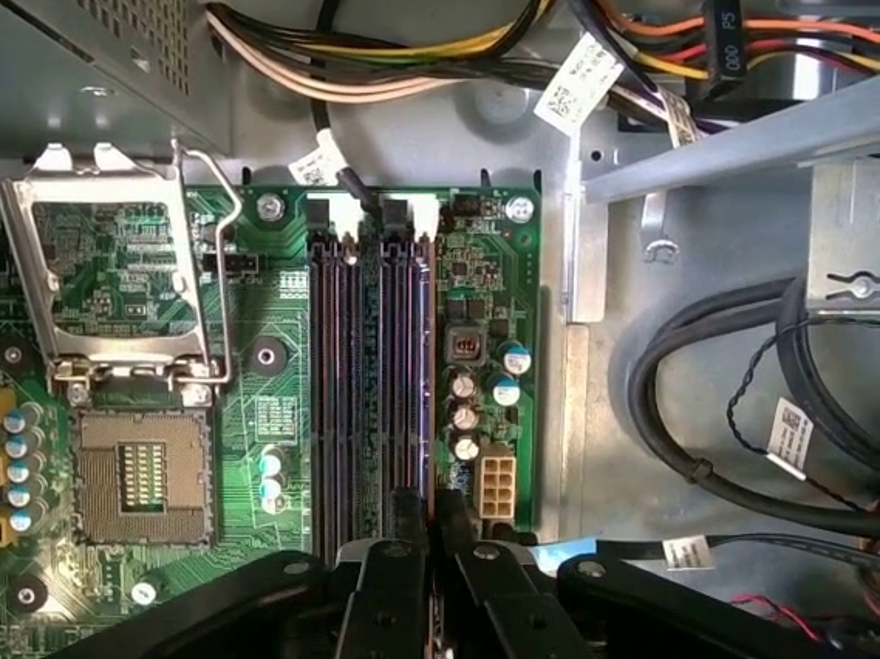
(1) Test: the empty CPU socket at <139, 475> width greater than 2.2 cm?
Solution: Yes.
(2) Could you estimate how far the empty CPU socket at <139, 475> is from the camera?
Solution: 18.2 cm.
